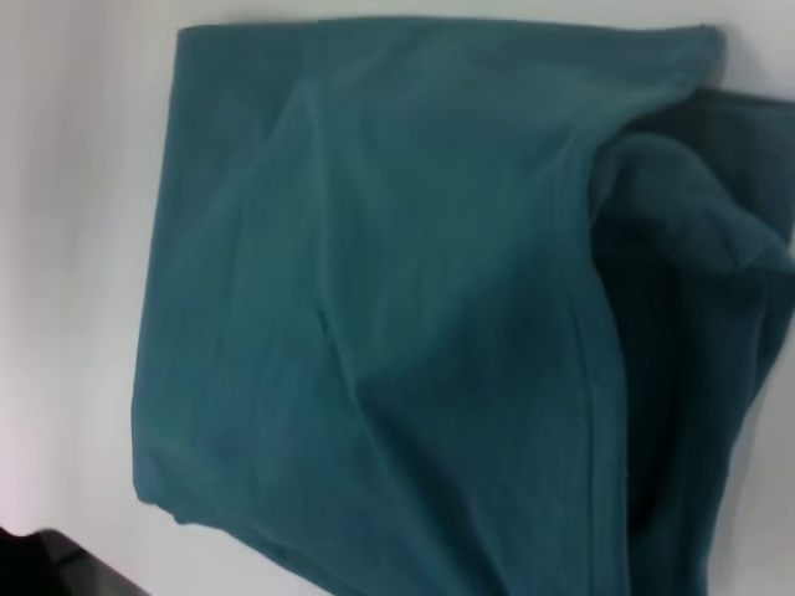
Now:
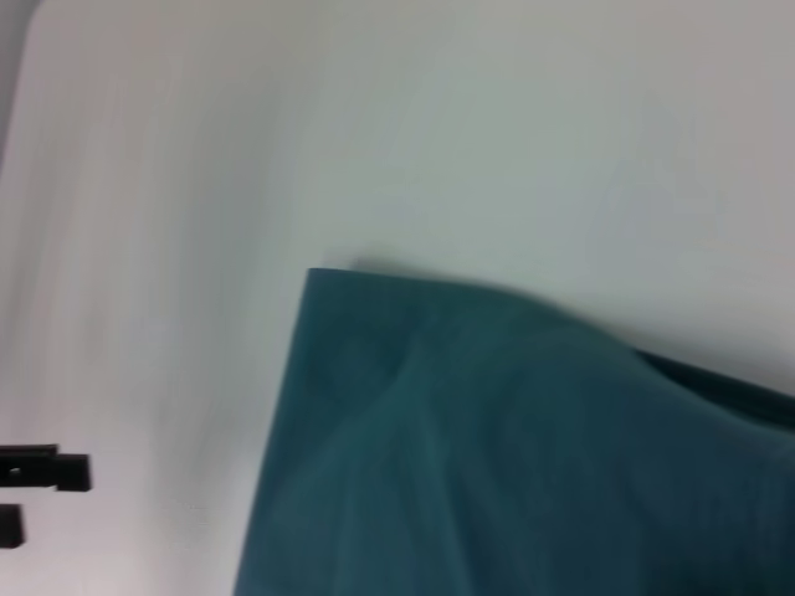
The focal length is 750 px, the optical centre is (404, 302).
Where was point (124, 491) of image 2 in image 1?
[16, 286]
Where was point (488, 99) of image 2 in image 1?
out of view
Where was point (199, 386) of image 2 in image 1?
[92, 176]
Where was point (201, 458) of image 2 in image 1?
[100, 250]
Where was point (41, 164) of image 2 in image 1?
out of view
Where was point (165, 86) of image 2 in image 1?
out of view
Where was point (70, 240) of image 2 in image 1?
out of view
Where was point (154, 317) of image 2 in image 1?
[35, 101]
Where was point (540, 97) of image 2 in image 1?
out of view
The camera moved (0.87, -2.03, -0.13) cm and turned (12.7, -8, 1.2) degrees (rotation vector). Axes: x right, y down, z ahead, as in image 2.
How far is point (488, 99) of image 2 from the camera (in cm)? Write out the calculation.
Same point in image 1: out of view, so can't triangulate
Depth by eye ≈ 33.1 cm
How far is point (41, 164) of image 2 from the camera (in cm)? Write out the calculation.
Same point in image 1: out of view, so can't triangulate
Depth by eye ≈ 73.2 cm
